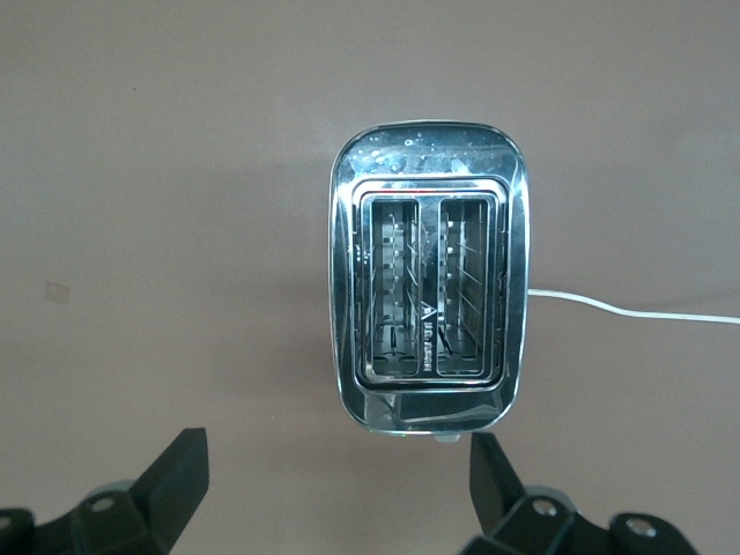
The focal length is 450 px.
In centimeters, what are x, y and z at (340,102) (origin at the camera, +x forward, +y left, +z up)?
(50.1, 3.7, 19.9)

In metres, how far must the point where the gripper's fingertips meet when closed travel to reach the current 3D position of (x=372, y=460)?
0.439

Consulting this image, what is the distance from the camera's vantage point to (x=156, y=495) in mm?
115

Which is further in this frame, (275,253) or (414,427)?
(275,253)

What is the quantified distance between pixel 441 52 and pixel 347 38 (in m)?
0.105

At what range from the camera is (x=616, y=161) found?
50.6 cm

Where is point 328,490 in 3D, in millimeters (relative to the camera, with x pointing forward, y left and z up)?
(575, 57, -273)

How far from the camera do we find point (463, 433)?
368 millimetres

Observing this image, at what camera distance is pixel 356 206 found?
34.1 centimetres

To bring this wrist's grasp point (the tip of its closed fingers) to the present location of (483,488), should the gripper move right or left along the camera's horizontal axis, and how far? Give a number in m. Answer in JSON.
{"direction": "right", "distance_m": 0.044}

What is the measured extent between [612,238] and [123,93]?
587mm

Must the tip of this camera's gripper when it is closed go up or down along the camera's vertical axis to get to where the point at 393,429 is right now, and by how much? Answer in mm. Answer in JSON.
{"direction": "down", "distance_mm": 64}

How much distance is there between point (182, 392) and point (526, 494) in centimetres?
52.7

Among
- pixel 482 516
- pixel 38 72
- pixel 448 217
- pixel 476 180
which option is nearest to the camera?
pixel 482 516

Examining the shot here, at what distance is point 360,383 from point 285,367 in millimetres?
214

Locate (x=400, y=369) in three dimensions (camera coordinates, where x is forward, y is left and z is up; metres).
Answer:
(0.368, -0.023, -0.074)

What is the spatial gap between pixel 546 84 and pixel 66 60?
0.538 meters

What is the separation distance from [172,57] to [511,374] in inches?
19.18

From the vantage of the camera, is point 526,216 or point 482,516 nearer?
point 482,516

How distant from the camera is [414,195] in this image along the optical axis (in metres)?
0.338

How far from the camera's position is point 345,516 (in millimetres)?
580

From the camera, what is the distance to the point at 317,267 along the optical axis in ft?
1.741

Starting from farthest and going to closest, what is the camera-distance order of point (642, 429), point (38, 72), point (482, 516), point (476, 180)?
1. point (642, 429)
2. point (38, 72)
3. point (476, 180)
4. point (482, 516)

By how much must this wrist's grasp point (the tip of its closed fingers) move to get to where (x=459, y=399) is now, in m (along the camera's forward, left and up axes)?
(0.197, -0.081, -0.037)

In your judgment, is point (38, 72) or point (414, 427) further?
point (38, 72)

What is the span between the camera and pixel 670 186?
510 mm

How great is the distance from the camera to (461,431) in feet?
1.202
